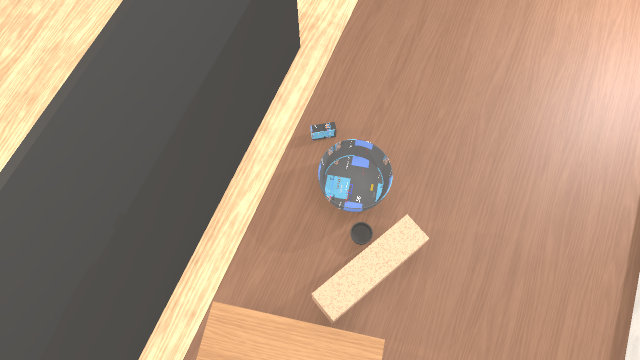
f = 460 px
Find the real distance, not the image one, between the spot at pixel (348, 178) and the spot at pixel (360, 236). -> 125 mm.
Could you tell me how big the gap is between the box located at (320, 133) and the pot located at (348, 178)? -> 42 mm.
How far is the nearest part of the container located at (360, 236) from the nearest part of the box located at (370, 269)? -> 14 mm.
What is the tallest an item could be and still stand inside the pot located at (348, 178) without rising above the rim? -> 56 mm.
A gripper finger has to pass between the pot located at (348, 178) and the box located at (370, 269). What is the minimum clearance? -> 55 mm.
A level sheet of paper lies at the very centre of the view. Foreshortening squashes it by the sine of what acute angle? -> 69 degrees.
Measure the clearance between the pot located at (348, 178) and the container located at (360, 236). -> 20 mm.
